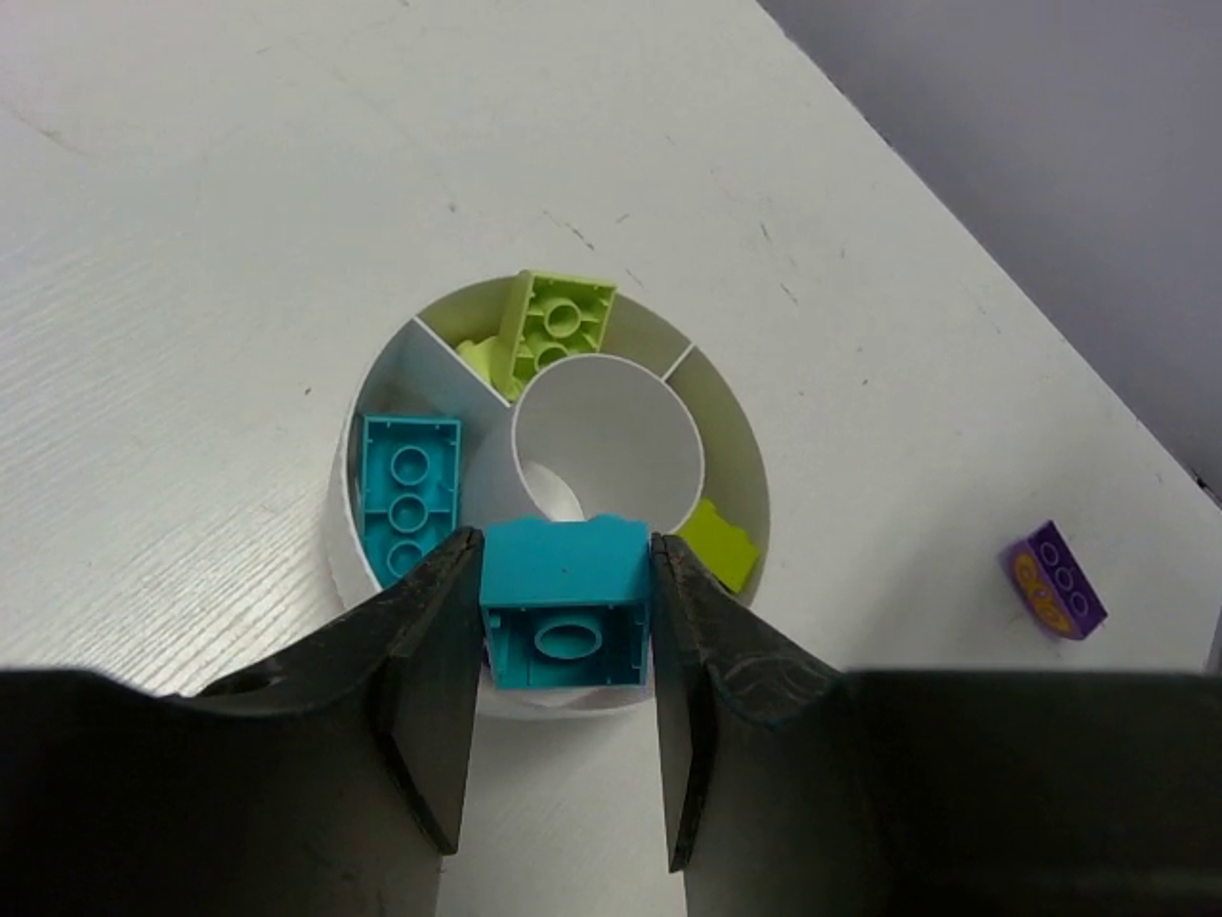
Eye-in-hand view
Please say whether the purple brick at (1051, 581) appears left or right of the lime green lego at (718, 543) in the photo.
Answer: right
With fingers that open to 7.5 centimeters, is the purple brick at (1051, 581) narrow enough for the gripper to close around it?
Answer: yes
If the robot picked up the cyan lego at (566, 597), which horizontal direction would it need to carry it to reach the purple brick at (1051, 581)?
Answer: right
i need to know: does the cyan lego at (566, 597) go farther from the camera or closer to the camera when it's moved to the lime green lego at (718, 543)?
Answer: farther
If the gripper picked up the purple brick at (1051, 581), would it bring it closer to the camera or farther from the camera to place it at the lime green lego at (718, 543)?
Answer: closer
